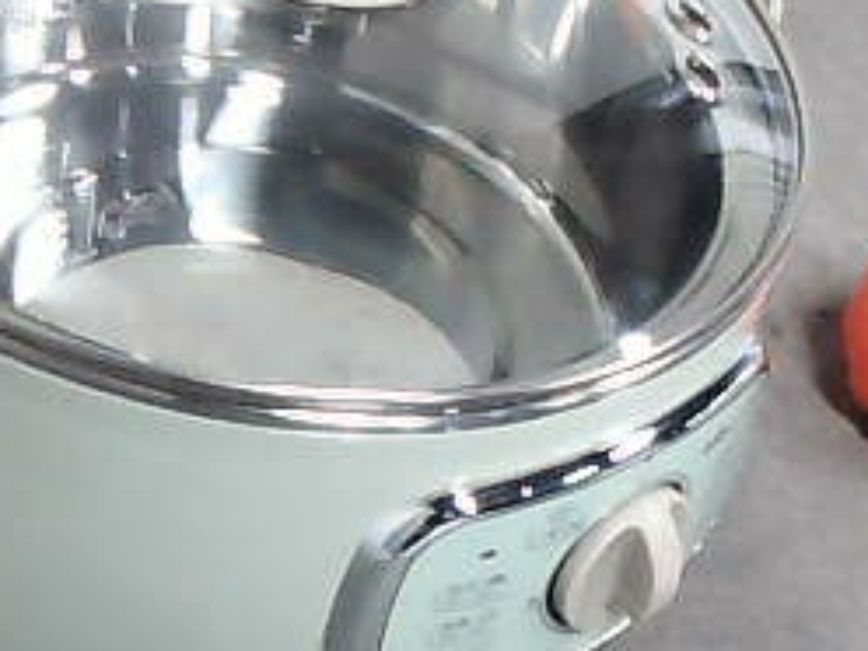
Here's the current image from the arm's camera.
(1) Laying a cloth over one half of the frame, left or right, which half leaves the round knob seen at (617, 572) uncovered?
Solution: left
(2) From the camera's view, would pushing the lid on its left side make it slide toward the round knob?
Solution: yes
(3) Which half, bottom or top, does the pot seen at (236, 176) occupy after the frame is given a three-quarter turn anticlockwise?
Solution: top
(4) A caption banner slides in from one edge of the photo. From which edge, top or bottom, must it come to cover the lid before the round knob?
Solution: top
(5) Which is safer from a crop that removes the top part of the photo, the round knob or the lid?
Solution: the round knob
